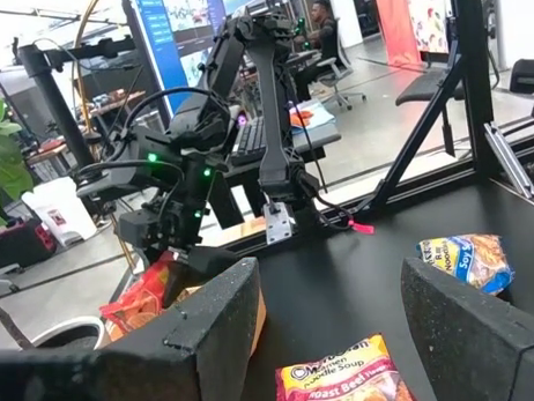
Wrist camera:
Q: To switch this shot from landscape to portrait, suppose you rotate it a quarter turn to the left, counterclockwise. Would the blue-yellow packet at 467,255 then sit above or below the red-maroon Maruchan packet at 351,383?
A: above
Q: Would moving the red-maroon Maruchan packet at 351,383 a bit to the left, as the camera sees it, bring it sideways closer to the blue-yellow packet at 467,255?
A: no
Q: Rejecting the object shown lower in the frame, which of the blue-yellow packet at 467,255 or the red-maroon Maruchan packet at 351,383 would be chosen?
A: the blue-yellow packet
